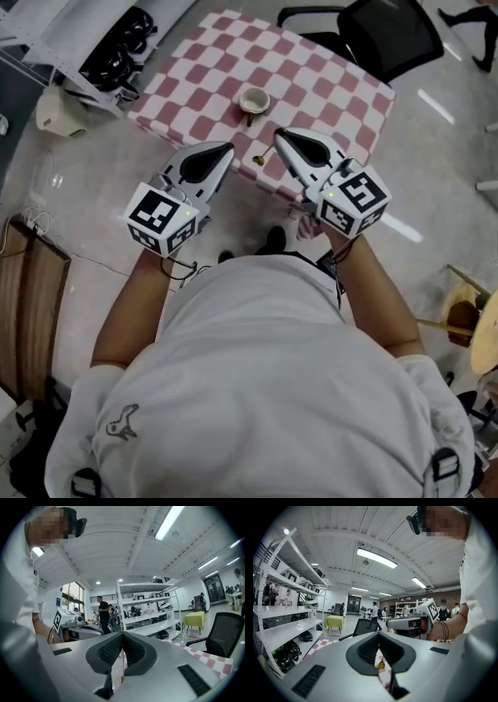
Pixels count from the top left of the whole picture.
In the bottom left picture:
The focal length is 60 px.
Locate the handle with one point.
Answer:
[122, 680]

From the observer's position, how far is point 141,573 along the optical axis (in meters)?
2.180

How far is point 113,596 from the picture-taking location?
7.282 meters

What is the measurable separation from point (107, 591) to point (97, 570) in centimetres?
542.3

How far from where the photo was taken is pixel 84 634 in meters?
0.130

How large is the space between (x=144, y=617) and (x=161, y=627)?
642mm

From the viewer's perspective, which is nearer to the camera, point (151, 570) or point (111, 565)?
point (111, 565)

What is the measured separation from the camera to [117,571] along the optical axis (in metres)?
2.012

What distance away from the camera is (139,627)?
1.749 m

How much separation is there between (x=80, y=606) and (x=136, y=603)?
5.968 m

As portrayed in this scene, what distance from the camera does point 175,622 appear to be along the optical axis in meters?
1.426

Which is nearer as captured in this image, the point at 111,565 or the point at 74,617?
the point at 74,617

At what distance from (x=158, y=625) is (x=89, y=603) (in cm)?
752.1

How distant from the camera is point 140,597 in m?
1.582

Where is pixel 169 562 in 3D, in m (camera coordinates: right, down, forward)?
(2.050, -1.822, 1.828)

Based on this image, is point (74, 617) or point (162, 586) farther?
point (162, 586)

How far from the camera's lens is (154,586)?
161.0cm

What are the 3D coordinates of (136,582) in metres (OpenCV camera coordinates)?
(1.657, -2.589, 6.591)
